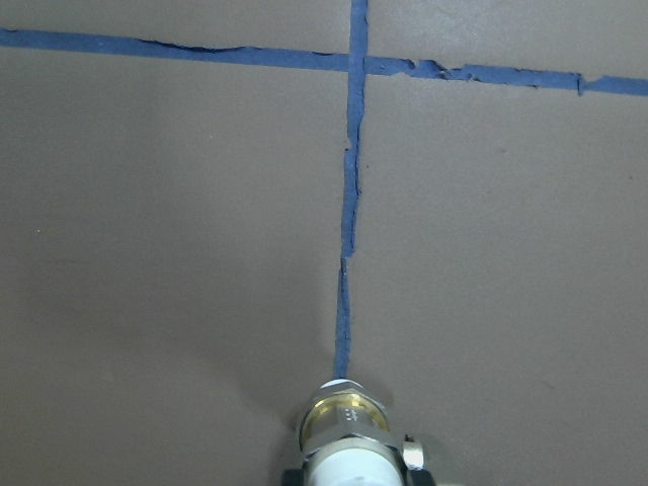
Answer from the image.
Looking at this photo, what's the depth of point (x=218, y=453)? Answer in a sentence.
From the lens, point (x=218, y=453) is about 9.1 inches away.
From this vantage point, how far off is point (x=452, y=195)? Answer in a sentence.
The camera depth at point (x=452, y=195) is 9.9 inches.
Say how far point (x=151, y=57) is from point (x=221, y=213). Answer in a sentence.
Point (x=151, y=57) and point (x=221, y=213) sit about 3.6 inches from each other.
Report the depth value at point (x=221, y=213). Answer in a sentence.
Point (x=221, y=213) is at a depth of 9.5 inches.
From point (x=218, y=453), how far is point (x=66, y=448)? Answer in a sentence.
In the real scene, point (x=218, y=453) and point (x=66, y=448) are separated by 2.9 inches, point to point.
What distance separates point (x=180, y=96) from point (x=188, y=470)? Answer in a sentence.
The vector from point (x=180, y=96) to point (x=188, y=470) has a length of 7.4 inches.
What's the camera's distance to point (x=180, y=96)? Answer in a sentence.
From where the picture was taken, point (x=180, y=96) is about 9.7 inches away.
